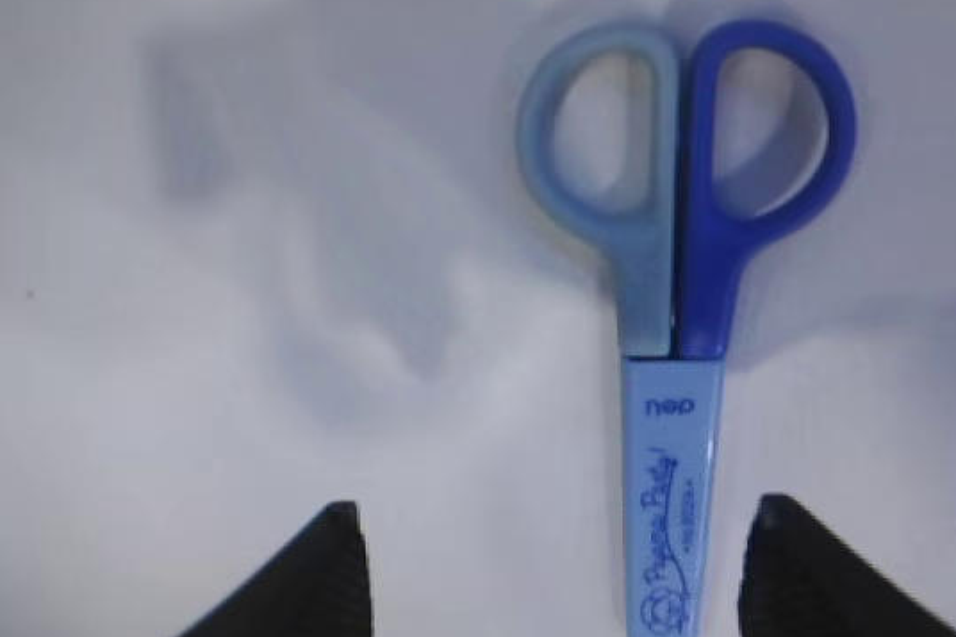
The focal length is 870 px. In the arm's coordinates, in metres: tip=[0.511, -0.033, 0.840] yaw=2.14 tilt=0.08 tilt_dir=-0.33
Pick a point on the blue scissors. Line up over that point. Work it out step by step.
Blue scissors: at (676, 364)
Where the gripper would land: (559, 367)
Gap right in the picture ≈ 0.020 m
Gap up in the picture ≈ 0.005 m
Picture right, in the arm's axes = (cos(yaw), sin(yaw)) = (cos(2.14), sin(2.14)) = (-0.539, 0.842)
Picture up, in the arm's axes = (-sin(yaw), cos(yaw)) = (-0.842, -0.539)
Move = gap right × picture right + gap up × picture up = 0.020 × (-0.539, 0.842) + 0.005 × (-0.842, -0.539) = (-0.015, 0.014) m
New position = tip + move = (0.511, -0.033) + (-0.015, 0.014) = (0.496, -0.019) m
Distance to move = √((-0.015)² + 0.014²) = 0.021 m
Already lined up (within 0.02 m)? 0.021 ≥ 0.02, so no
